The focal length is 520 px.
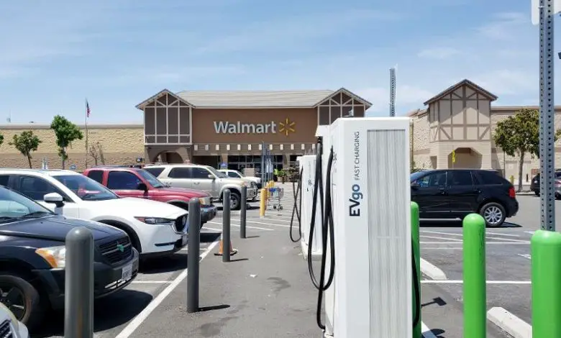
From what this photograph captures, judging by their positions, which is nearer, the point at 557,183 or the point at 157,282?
the point at 157,282

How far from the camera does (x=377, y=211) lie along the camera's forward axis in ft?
12.8

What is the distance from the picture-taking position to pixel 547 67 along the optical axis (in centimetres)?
402

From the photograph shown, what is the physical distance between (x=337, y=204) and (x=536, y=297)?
4.96 feet

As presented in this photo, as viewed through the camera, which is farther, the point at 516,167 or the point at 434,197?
the point at 516,167

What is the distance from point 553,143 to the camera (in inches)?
162

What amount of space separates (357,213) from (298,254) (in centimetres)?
677

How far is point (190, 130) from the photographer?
51125 mm

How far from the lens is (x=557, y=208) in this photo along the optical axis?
74.4 ft

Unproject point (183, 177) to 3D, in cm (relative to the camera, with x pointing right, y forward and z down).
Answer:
(-390, 2106, 33)

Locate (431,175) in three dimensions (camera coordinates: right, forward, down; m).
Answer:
(4.54, 15.70, 0.21)

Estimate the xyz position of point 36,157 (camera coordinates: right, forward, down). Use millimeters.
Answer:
(-25889, 55438, -1182)

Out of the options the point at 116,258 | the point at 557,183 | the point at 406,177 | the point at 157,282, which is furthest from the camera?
the point at 557,183

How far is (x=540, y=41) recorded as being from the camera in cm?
413

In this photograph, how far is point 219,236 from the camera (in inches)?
519

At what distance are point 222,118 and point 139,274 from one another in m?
43.7

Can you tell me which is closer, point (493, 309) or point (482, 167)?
point (493, 309)

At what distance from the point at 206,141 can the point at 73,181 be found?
139ft

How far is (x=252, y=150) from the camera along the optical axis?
51906mm

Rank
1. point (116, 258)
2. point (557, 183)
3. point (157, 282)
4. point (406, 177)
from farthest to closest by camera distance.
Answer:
point (557, 183)
point (157, 282)
point (116, 258)
point (406, 177)

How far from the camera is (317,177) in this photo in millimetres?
4574

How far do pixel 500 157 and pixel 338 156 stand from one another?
159 ft

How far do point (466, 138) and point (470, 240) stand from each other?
44577 millimetres
